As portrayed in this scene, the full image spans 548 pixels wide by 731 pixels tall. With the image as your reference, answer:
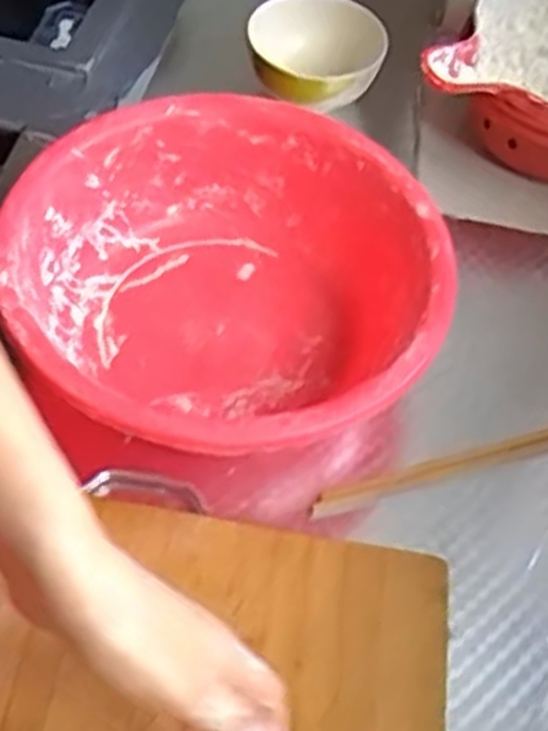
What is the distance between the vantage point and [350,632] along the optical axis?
1.705 feet

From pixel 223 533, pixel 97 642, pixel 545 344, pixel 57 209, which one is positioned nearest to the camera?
pixel 97 642

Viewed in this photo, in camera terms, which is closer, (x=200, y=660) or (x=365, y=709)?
(x=200, y=660)

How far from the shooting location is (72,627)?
0.338 m

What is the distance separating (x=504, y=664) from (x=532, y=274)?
1.012 feet

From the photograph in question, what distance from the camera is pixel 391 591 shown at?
53.6cm

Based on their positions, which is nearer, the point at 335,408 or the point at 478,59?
the point at 335,408

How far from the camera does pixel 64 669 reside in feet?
1.602

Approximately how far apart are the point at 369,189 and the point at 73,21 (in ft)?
1.152

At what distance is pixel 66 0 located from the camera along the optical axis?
2.756 feet

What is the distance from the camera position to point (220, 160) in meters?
0.675

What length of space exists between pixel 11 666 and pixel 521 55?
0.546m

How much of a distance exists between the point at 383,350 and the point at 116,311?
17.9cm

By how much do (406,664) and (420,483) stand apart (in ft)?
0.419

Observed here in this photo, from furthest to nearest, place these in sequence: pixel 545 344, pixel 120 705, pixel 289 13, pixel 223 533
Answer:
1. pixel 289 13
2. pixel 545 344
3. pixel 223 533
4. pixel 120 705

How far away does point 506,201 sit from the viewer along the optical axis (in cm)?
80.1

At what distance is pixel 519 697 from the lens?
1.767 feet

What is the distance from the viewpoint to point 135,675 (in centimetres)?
34.0

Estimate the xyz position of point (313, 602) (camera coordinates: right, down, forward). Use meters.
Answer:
(0.020, 0.124, 0.526)

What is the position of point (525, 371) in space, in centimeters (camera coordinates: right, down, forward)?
(17.0, 0.3, 67.4)

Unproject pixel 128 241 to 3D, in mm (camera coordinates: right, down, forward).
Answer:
(-102, -87, 680)

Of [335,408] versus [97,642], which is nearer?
[97,642]

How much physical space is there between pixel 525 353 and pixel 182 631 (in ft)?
1.322
